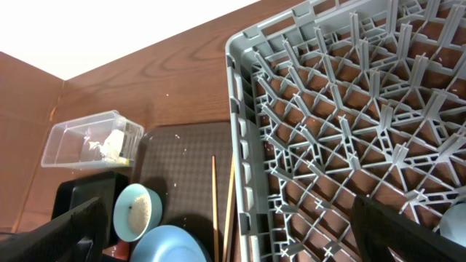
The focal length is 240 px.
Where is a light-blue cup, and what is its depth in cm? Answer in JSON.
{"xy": [135, 189], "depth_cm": 54.2}
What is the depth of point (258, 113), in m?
0.470
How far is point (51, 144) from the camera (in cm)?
70.8
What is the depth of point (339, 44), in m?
0.426
